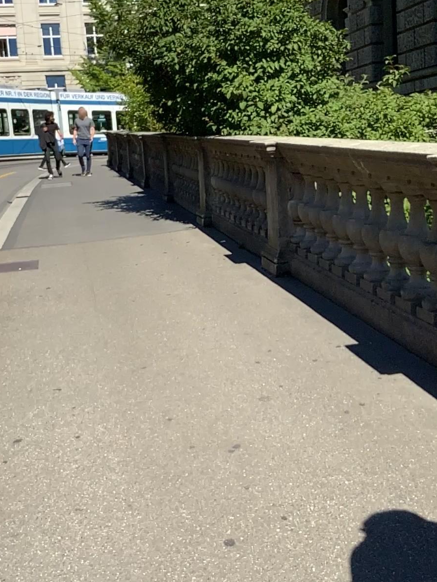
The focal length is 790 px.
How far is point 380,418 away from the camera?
331 centimetres

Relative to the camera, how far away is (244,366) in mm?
4114

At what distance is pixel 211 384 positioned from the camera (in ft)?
12.7

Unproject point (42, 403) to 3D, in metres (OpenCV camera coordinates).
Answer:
(-0.84, 0.54, 3.76)

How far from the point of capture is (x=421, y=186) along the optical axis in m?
3.81

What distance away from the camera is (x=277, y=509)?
2632 millimetres

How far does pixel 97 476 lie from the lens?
2973mm

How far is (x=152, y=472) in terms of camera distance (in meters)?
2.97

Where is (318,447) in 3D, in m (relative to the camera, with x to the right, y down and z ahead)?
(0.39, 0.61, 3.07)

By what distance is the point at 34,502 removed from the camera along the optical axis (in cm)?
280

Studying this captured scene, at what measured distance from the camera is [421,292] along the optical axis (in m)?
4.04

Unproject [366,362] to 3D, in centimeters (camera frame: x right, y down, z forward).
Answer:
(76, 37, 406)
